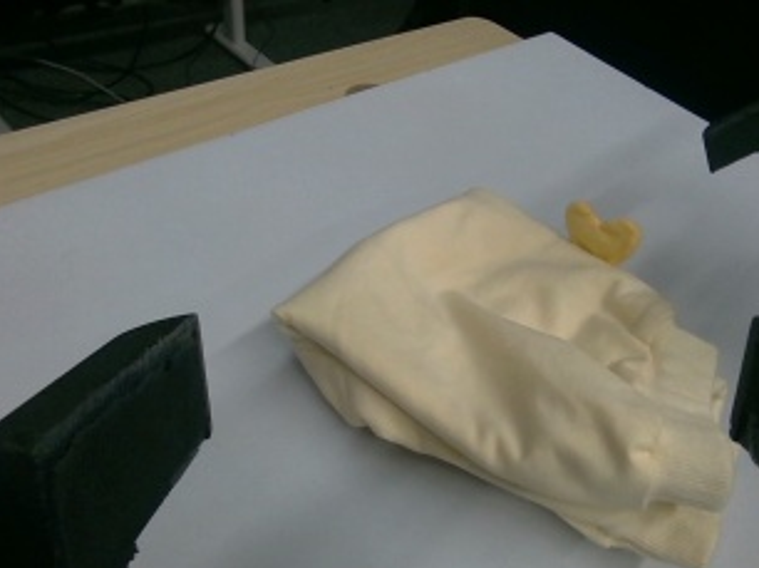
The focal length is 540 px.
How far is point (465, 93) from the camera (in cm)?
47.1
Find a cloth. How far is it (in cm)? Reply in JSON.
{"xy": [489, 346], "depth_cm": 24.5}
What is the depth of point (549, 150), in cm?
44.0
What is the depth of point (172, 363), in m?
0.077
